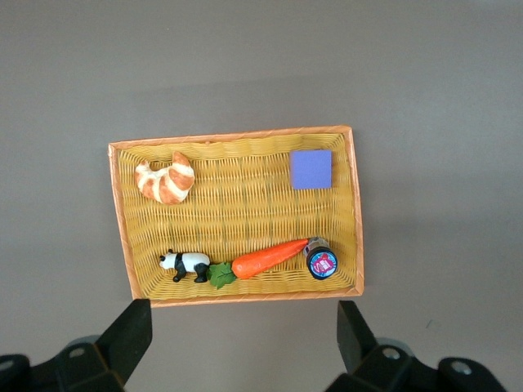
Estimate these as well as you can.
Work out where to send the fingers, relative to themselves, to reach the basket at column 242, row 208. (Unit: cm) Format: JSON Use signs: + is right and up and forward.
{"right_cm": -3.0, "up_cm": 0.9, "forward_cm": 41.4}
